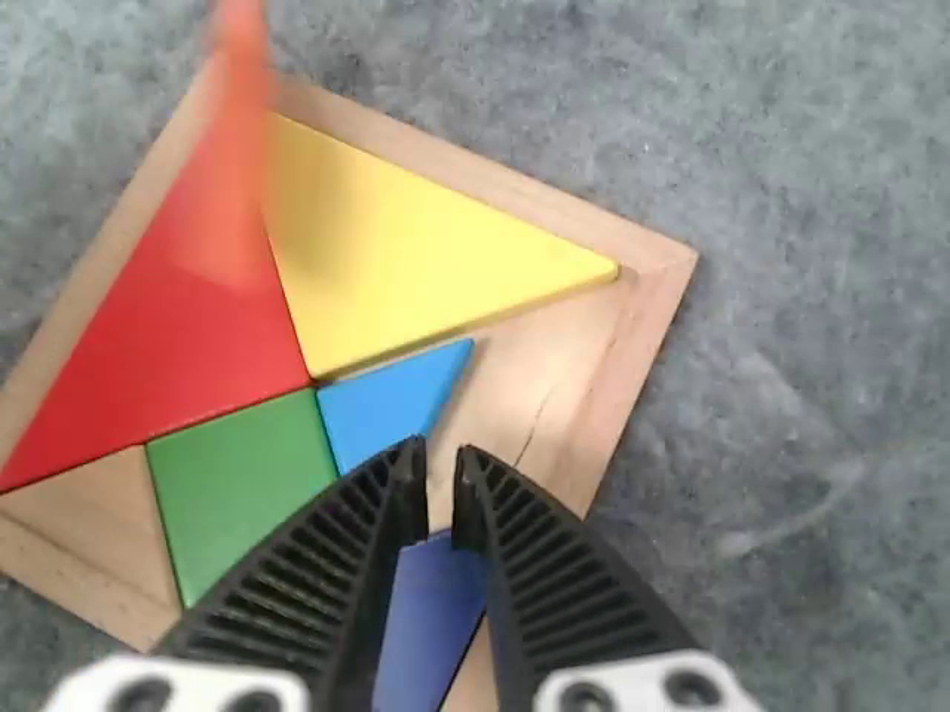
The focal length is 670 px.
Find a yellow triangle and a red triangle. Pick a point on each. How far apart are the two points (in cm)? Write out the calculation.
Yellow triangle: pixel (403, 252), depth ≈ 15.2 cm
Red triangle: pixel (180, 358), depth ≈ 15.3 cm
Offset in the image plane ≈ 5.6 cm
Depth offset = 15.3 − 15.2 = 0.1 cm
Distance = √(offset in the image plane² + depth offset²) = √(5.6² + 0.1²) = 5.6 cm
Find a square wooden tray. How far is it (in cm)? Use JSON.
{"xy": [652, 304], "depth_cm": 14.7}
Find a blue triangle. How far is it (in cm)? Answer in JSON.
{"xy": [379, 408], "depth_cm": 14.4}
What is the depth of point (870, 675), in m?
0.134
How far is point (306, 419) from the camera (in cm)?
14.5
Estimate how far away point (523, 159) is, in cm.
16.1
